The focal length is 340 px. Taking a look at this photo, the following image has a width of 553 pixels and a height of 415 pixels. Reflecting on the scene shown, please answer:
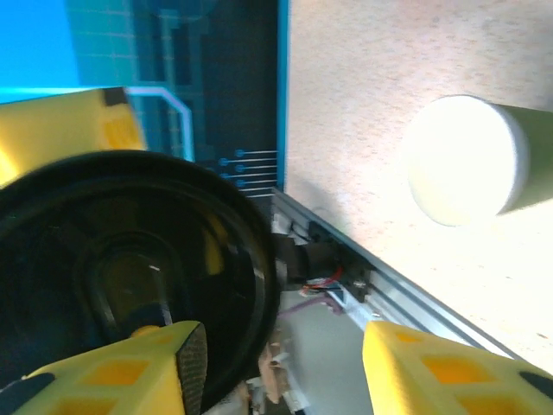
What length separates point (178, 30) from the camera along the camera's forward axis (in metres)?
0.68

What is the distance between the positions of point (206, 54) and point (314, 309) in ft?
1.92

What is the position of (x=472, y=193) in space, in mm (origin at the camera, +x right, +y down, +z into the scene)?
(119, -11, 206)

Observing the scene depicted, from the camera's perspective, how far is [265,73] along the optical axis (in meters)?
0.77

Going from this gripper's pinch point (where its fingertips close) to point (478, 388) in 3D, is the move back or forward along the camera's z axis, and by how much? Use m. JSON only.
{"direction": "back", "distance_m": 0.036}

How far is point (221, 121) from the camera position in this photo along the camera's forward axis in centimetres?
76.5

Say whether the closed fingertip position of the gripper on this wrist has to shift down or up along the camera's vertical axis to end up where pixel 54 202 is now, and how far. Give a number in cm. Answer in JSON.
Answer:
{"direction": "up", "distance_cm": 3.7}

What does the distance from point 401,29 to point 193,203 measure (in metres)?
0.40

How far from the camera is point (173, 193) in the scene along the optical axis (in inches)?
3.79

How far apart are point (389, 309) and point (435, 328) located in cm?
8.5

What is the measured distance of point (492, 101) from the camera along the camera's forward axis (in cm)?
30.1

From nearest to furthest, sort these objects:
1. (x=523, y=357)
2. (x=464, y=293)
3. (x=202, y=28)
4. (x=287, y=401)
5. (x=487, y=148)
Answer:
(x=487, y=148) → (x=523, y=357) → (x=464, y=293) → (x=202, y=28) → (x=287, y=401)

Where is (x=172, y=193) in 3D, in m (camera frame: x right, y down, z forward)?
(-0.030, -0.005, 0.096)

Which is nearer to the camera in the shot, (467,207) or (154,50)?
(467,207)

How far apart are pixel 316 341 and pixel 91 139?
703mm

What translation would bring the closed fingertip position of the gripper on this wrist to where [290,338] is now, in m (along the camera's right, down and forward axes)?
(0.032, 0.295, 0.782)

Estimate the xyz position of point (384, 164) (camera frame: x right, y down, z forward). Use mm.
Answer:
(142, -62, 450)

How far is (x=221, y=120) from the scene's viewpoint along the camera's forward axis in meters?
0.76

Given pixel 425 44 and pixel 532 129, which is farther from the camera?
pixel 425 44

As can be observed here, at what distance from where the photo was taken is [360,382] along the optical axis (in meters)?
0.57

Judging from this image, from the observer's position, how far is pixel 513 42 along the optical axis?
279mm

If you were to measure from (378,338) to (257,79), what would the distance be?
0.76 meters

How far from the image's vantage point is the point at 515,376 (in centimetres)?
6.0

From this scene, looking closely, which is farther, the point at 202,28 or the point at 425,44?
the point at 202,28

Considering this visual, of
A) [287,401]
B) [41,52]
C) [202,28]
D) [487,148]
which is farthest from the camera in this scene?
[287,401]

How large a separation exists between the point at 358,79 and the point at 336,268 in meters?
0.30

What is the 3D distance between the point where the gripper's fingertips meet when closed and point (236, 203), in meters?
0.04
